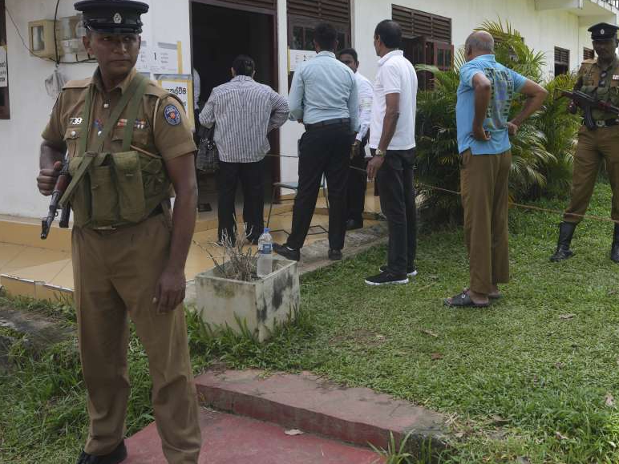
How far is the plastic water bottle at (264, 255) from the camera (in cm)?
394.3
